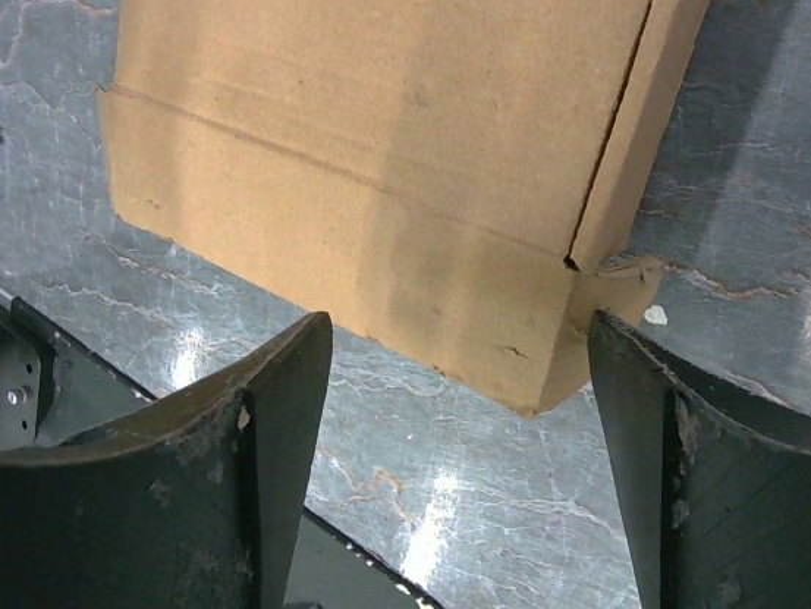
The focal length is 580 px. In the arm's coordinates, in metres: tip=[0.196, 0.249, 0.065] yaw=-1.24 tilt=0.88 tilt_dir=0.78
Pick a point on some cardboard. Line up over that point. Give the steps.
Cardboard: pixel (392, 110)
Where the gripper would land: (465, 324)
Gap right in the picture ≈ -0.019 m
Gap up in the picture ≈ 0.056 m
Picture right, in the arm's axes = (cos(yaw), sin(yaw)) = (cos(-1.24), sin(-1.24)) = (0.325, -0.946)
Picture up, in the arm's axes = (-sin(yaw), cos(yaw)) = (0.946, 0.325)
Move = gap right × picture right + gap up × picture up = -0.019 × (0.325, -0.946) + 0.056 × (0.946, 0.325) = (0.047, 0.036) m
Target = tip + move = (0.196, 0.249) + (0.047, 0.036) = (0.243, 0.285) m
Length of the move = √(0.047² + 0.036²) = 0.059 m
Already lined up (within 0.02 m)? 0.059 ≥ 0.02, so no
